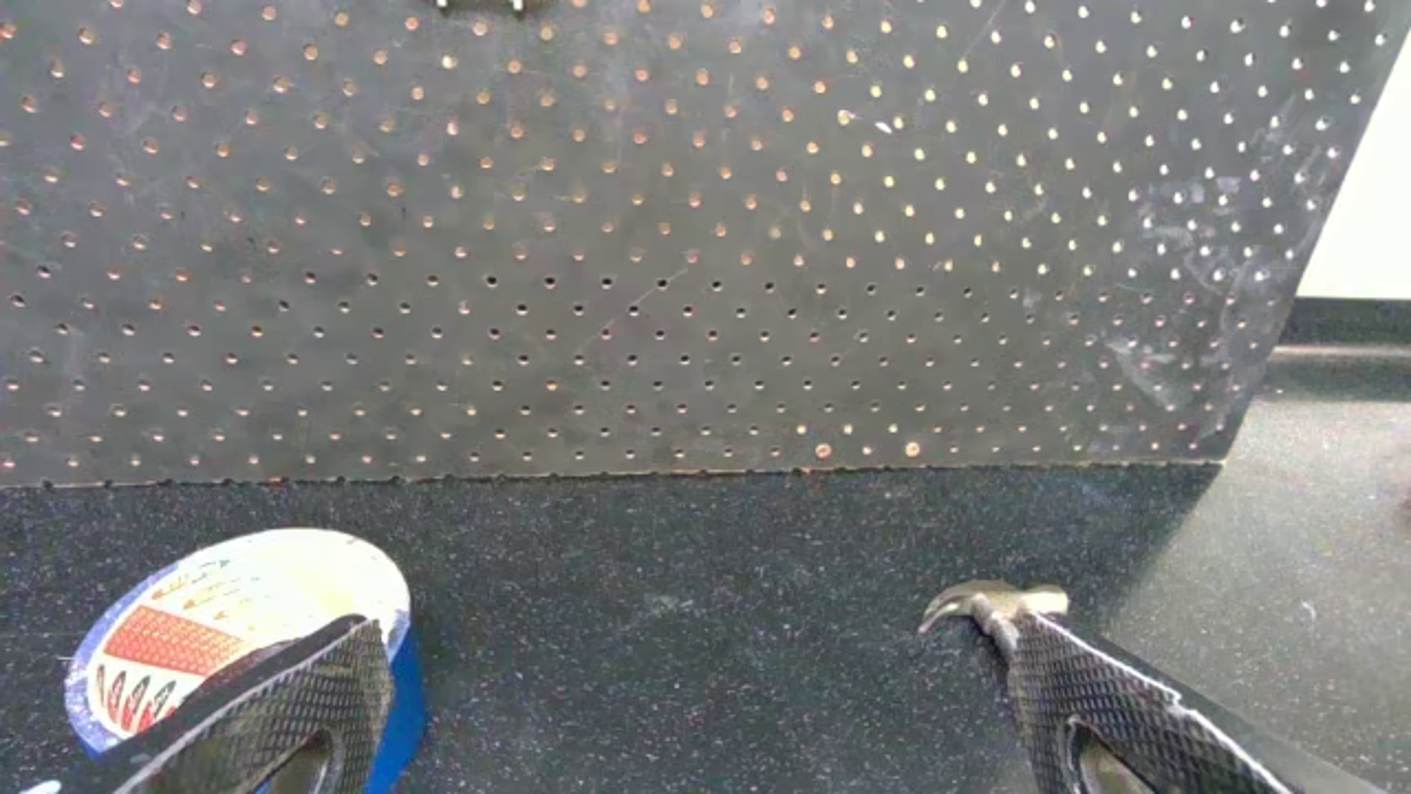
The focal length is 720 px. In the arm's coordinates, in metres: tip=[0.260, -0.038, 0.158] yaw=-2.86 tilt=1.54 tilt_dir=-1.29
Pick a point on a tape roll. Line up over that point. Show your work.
Tape roll: at (221, 629)
Going straight down, the gripper lands: below the image
Gap right in the image ~ -0.161 m
Gap up in the image ~ 0.104 m
Image right, in the arm's axes = (cos(yaw), sin(yaw)) = (cos(-2.86), sin(-2.86)) = (-0.961, -0.278)
Image up, in the arm's axes = (-sin(yaw), cos(yaw)) = (0.278, -0.961)
Move = gap right * image right + gap up * image up = -0.161 * (-0.961, -0.278) + 0.104 * (0.278, -0.961) = (0.184, -0.055) m
Target = tip + move = (0.260, -0.038) + (0.184, -0.055) = (0.444, -0.093) m
Distance to move = sqrt(0.184**2 + (-0.055)**2) = 0.192 m
Lined up before the move (within 0.02 m)? 0.192 >= 0.02, so no
